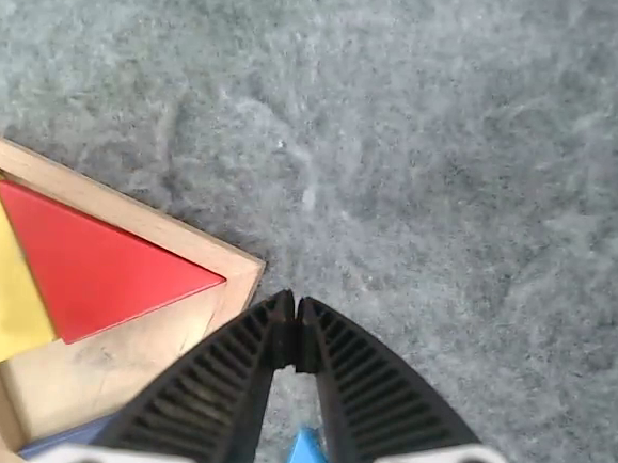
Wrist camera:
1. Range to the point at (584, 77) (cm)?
17 cm
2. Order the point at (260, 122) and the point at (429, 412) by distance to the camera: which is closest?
the point at (429, 412)
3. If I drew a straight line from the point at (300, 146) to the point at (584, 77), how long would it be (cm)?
10 cm
